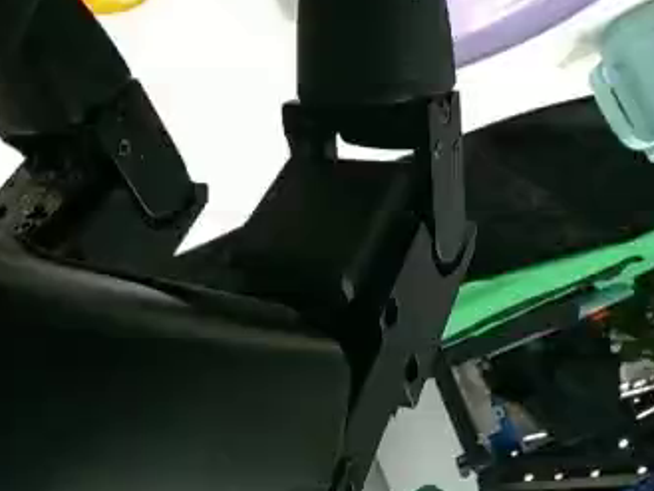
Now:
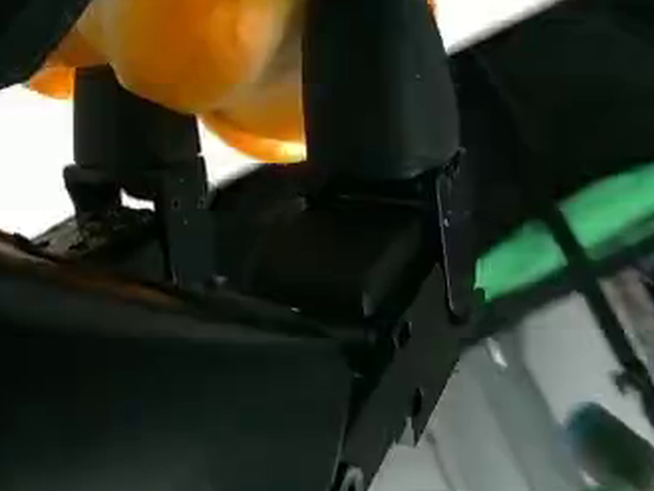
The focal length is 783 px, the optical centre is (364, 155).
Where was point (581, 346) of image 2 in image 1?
[427, 433]
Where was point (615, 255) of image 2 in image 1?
[462, 344]
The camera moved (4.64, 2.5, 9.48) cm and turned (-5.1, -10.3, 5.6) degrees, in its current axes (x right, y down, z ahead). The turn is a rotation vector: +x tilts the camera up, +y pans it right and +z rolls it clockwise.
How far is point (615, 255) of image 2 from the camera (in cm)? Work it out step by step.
Same point in image 1: (462, 344)
Lens distortion: small
With the camera's turn undone = (462, 344) rotated by (5.1, 10.3, -5.6) degrees = (622, 260)
Disparity in x = 622 - 615 = 7 px, too small to triangulate
Depth ~ 123.1 cm
